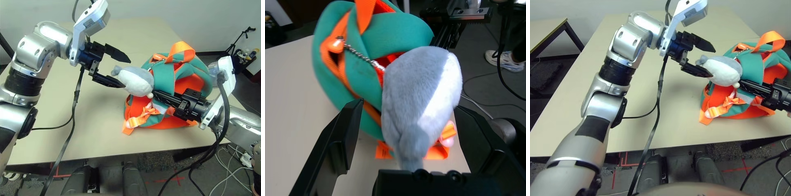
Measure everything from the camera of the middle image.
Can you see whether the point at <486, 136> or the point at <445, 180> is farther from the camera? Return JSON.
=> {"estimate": "point at <486, 136>"}
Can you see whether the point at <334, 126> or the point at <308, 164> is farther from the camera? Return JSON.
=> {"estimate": "point at <334, 126>"}
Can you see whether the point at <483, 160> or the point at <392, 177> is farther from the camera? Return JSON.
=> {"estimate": "point at <483, 160>"}
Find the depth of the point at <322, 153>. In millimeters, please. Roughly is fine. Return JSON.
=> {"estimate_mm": 71}
